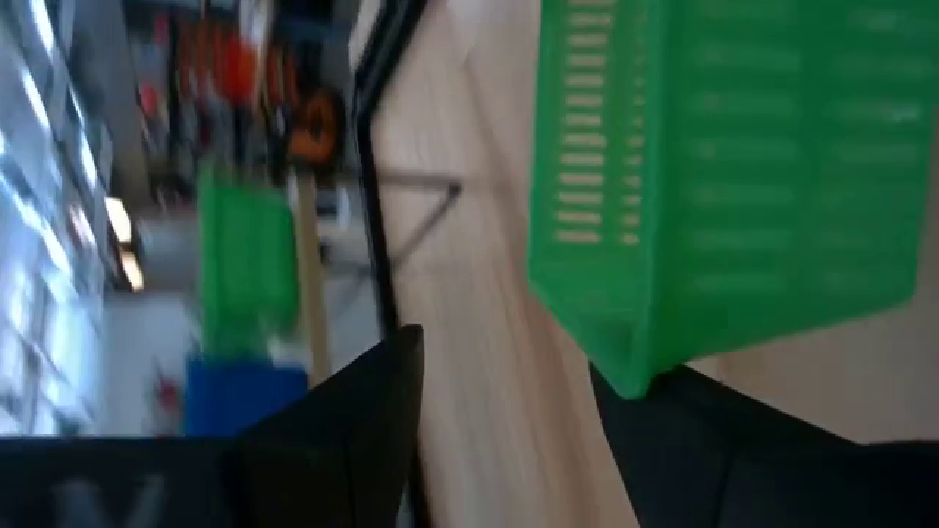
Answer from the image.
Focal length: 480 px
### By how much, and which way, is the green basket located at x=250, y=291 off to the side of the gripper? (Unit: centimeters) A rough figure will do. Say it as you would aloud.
left seventeen centimetres

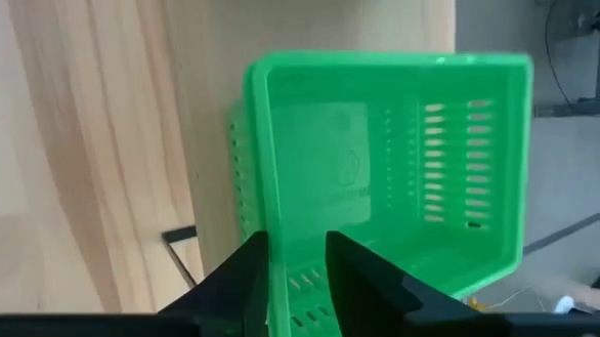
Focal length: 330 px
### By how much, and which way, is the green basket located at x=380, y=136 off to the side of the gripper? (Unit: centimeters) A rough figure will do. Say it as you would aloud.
right six centimetres

